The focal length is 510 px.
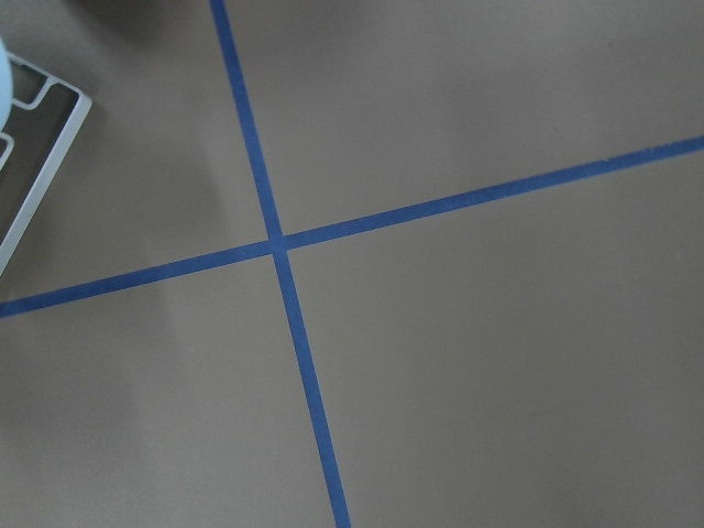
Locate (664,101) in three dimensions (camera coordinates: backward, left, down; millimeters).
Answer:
(-356, -219, -116)

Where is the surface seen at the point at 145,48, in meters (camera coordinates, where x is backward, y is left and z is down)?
(-0.348, 0.141, -0.149)

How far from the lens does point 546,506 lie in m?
0.350

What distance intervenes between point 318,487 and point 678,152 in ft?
1.117

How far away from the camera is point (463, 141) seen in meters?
0.353

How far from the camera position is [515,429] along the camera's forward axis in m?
0.350

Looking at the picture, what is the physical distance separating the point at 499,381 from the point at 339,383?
11.0 centimetres

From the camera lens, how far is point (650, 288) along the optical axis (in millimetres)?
354

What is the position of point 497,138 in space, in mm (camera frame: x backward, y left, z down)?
(-353, -100, -89)

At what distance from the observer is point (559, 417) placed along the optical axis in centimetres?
35.1

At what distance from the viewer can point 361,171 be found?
1.150 ft

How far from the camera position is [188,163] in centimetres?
34.7

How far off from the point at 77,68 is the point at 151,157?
7.9 cm

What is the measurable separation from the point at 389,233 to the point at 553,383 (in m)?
0.152

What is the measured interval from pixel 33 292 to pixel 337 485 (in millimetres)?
243

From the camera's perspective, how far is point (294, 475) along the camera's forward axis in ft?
1.139

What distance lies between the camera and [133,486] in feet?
1.130

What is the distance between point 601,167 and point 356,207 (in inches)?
6.76
